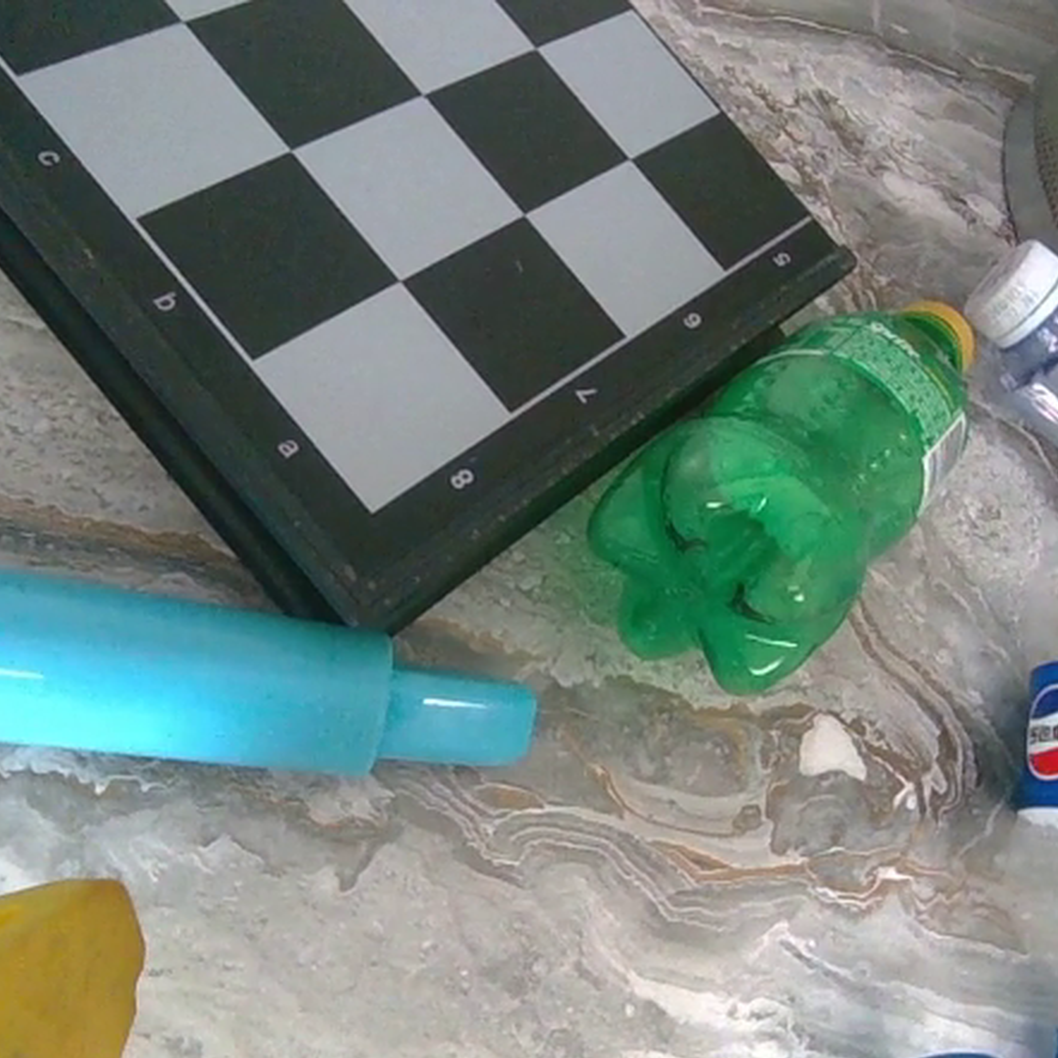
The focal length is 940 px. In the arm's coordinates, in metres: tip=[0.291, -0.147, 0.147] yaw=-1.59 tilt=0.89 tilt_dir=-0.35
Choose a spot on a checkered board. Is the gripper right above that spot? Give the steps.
Checkered board: pixel (367, 219)
Where the gripper would land: (380, 941)
Offset right in the picture: about -0.025 m
Offset up in the picture: about 0.155 m
Picture right, in the arm's axes = (cos(yaw), sin(yaw)) = (cos(-1.59), sin(-1.59)) = (-0.019, -1.000)
Picture up, in the arm's axes = (-sin(yaw), cos(yaw)) = (1.000, -0.019)
Move = offset right * picture right + offset up * picture up = -0.025 * (-0.019, -1.000) + 0.155 * (1.000, -0.019) = (0.155, 0.022) m
New position = tip + move = (0.291, -0.147) + (0.155, 0.022) = (0.446, -0.125) m
Distance to move = sqrt(0.155^2 + 0.022^2) = 0.157 m
Lined up (within 0.02 m)? 0.157 >= 0.02, so no
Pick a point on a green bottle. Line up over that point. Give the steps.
Green bottle: pixel (795, 515)
Where the gripper would land: (380, 941)
Offset right in the picture: about 0.066 m
Offset up in the picture: about 0.083 m
Picture right, in the arm's axes = (cos(yaw), sin(yaw)) = (cos(-1.59), sin(-1.59)) = (-0.019, -1.000)
Picture up, in the arm's axes = (-sin(yaw), cos(yaw)) = (1.000, -0.019)
Move = offset right * picture right + offset up * picture up = 0.066 * (-0.019, -1.000) + 0.083 * (1.000, -0.019) = (0.082, -0.068) m
New position = tip + move = (0.291, -0.147) + (0.082, -0.068) = (0.373, -0.215) m
Distance to move = sqrt(0.082^2 + (-0.068)^2) = 0.107 m
Lined up before moving (within 0.02 m)? 0.107 >= 0.02, so no
